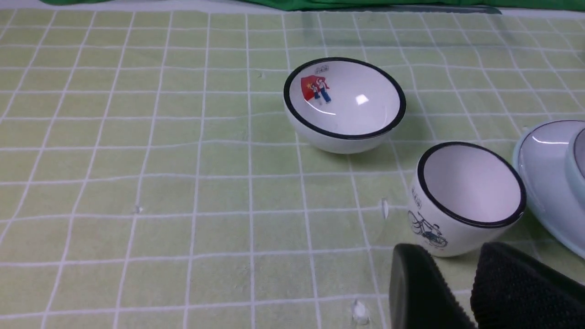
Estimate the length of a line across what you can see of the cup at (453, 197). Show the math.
Actual span ~ 8.3 cm
Edges: (409, 220), (513, 168)
Span in the image = sqrt((513 - 409)**2 + (220 - 168)**2) = 116 px
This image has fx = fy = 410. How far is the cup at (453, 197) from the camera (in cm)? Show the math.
Distance = focal length * actual span / span in the image = 410 * 8.3 / 116 = 29.3 cm
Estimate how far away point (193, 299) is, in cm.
30.2
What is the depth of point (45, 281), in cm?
30.2
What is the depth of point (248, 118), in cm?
42.0
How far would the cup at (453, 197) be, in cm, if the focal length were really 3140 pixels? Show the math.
Distance = focal length * actual span / span in the image = 3140 * 8.3 / 116 = 224.7 cm
